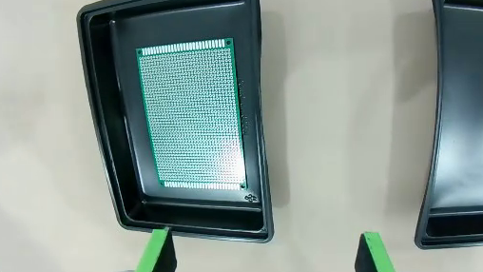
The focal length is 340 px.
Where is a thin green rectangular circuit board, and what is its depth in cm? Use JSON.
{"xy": [187, 77], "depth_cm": 25.0}
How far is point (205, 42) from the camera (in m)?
0.238
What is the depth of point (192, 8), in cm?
23.0
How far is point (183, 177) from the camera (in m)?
0.282
